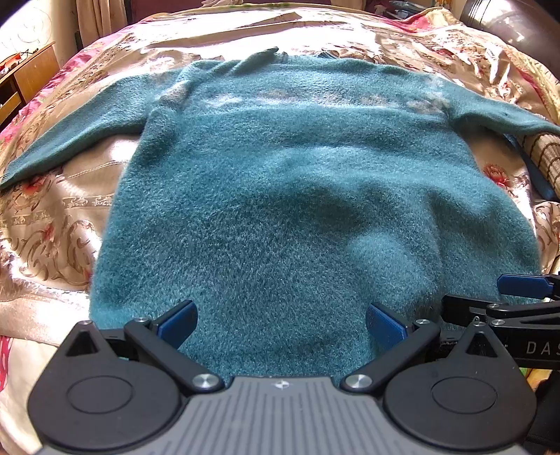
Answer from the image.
<question>Depth reading at the sweater @ (280, 195) in mm? Number only.</question>
<answer>206</answer>
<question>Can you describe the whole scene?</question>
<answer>A fuzzy teal garment lies spread out with its sleeves stretched to either side on a shiny gold and pink floral cover. Black gripper parts with blue pads fill the bottom of the view, and another black device with a blue part is at the right. A piece of wooden furniture is partly visible at the upper left.</answer>
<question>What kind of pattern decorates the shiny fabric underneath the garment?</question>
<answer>The shiny fabric has a floral pattern with reddish swirls and flowers.</answer>
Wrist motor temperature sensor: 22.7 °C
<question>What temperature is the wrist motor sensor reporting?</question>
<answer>22.7 °C</answer>
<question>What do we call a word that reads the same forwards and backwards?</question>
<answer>A word that reads the same in both directions is called a palindrome.</answer>
<question>How far into the scene is pixel (191, 266), counting from the camera in mm? Number only.</question>
<answer>184</answer>
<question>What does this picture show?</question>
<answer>A teal long-sleeved top is spread out on a shiny, gold patterned bedspread, with black gripper parts in the foreground.</answer>
<question>Estimate the camera's range to the bed @ (70, 217). (Unit: mm) Number only.</question>
<answer>197</answer>
